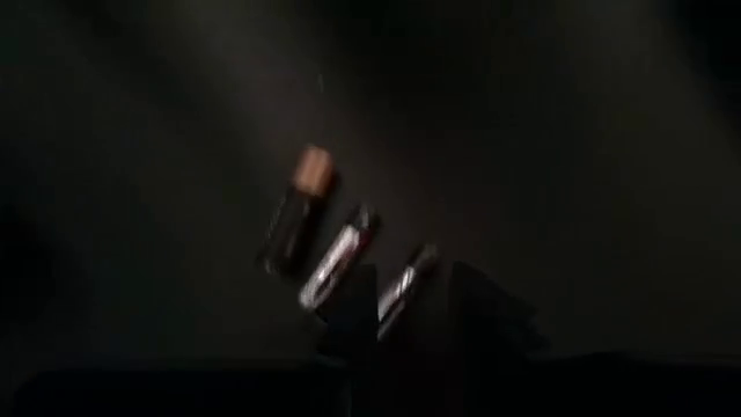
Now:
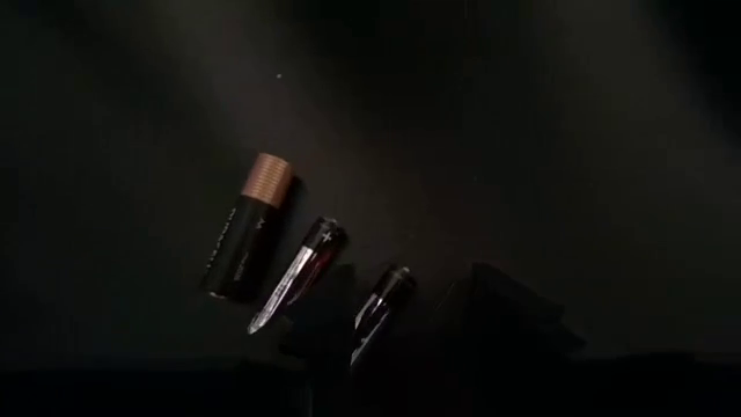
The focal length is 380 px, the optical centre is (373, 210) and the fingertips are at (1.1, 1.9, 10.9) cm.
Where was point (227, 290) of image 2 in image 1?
[279, 265]
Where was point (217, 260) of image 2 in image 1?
[271, 239]
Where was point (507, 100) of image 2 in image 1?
[522, 103]
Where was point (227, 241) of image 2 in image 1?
[279, 225]
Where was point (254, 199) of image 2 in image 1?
[301, 191]
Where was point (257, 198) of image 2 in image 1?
[304, 190]
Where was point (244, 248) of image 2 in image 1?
[292, 231]
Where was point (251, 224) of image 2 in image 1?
[298, 212]
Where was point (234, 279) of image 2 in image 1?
[285, 256]
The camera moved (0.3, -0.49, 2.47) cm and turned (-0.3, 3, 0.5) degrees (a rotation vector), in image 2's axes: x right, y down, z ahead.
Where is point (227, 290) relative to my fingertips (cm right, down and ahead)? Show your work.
In image 1: (279, 265)
Lens distortion: small
With the camera's turn undone = (279, 265) rotated by (0.3, -3, -0.5) degrees = (258, 265)
Parallax in x = 258 - 227 = 31 px
Pixels from centre = 258 - 373 = -115 px
Depth = (focal length * move right - pixels from centre * move ahead) / parallax = (380 * 0.3 - (-115) * 2.47) / 31 = (114 - (-284.05)) / 31 = 398.05 / 31 = 12.8 cm
Right of the camera = (x - centre x) * depth / focal length = (227 - 373) * 12.8 / 380 = -4.9 cm
Down from the camera = (y - centre y) * depth / focal length = (290 - 210) * 12.8 / 380 = 2.7 cm
Offset = (right, down, depth) - fingertips = (-4.9, 2.7, 12.8) - (1.1, 1.9, 10.9) = (-6.0, 0.8, 1.9) cm
Is that point where the fingertips would close? no
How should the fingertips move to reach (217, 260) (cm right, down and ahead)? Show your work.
In image 1: (271, 239)
Lens distortion: small
With the camera's turn undone = (271, 239) rotated by (0.3, -3, -0.5) degrees = (250, 238)
Parallax in x = 250 - 217 = 33 px
Pixels from centre = 250 - 373 = -123 px
Depth = (focal length * move right - pixels from centre * move ahead) / parallax = (380 * 0.3 - (-123) * 2.47) / 33 = (114 - (-303.81)) / 33 = 417.81 / 33 = 12.7 cm
Right of the camera = (x - centre x) * depth / focal length = (217 - 373) * 12.7 / 380 = -5.2 cm
Down from the camera = (y - centre y) * depth / focal length = (260 - 210) * 12.7 / 380 = 1.7 cm
Offset = (right, down, depth) - fingertips = (-5.2, 1.7, 12.7) - (1.1, 1.9, 10.9) = (-6.3, -0.2, 1.8) cm
Is that point where the fingertips would close? no
